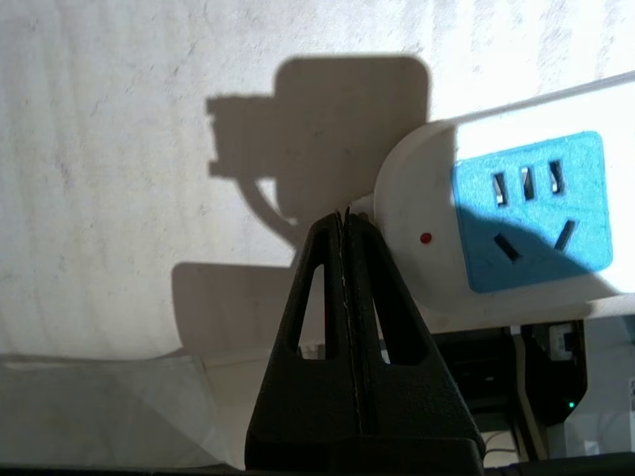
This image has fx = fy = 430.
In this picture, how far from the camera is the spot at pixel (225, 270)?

The camera is 14.5cm from the spot at pixel (225, 270).

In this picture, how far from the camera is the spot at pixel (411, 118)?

The camera is 12.5cm from the spot at pixel (411, 118).

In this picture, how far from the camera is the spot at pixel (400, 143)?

The camera is 12.6cm from the spot at pixel (400, 143).

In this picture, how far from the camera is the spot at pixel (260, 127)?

The camera is 13.0cm from the spot at pixel (260, 127).

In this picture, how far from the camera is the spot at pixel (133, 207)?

The camera is 14.1cm from the spot at pixel (133, 207).

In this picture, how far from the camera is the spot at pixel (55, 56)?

The camera is 13.0cm from the spot at pixel (55, 56).

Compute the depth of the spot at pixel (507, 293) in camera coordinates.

It's roughly 12.4cm from the lens.

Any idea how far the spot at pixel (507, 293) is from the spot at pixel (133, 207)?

Roughly 11.9cm.

